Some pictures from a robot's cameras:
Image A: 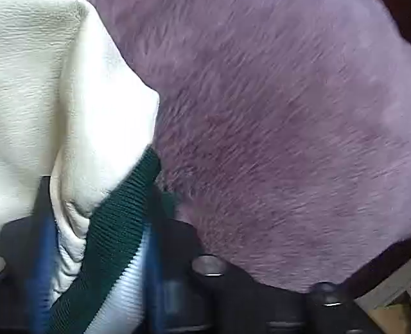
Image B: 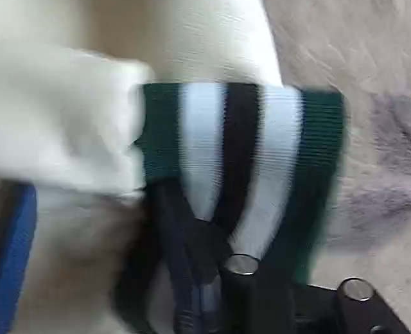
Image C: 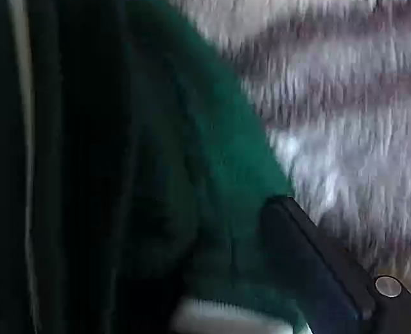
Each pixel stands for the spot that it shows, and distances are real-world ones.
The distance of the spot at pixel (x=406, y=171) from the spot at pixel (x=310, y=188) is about 3.1 centimeters.
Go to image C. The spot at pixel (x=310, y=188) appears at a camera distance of 12.1 centimeters.
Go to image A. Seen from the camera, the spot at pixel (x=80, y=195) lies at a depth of 9.5 centimeters.
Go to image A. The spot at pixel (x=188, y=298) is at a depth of 7.9 centimeters.
